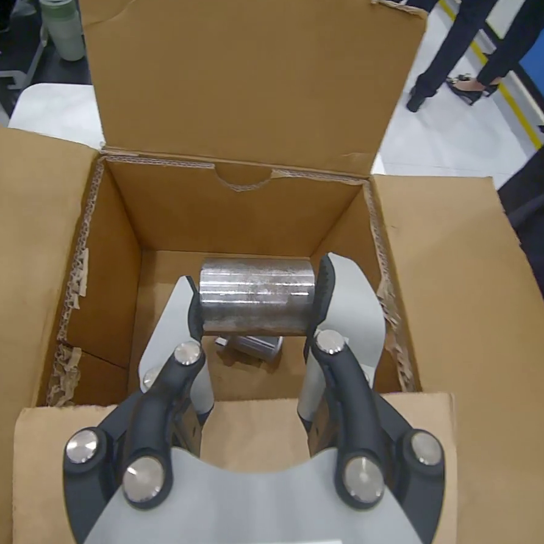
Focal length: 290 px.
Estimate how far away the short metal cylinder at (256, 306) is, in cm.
12.1
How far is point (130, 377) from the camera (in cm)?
29.8
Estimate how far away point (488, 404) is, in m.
0.188
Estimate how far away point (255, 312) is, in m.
0.116
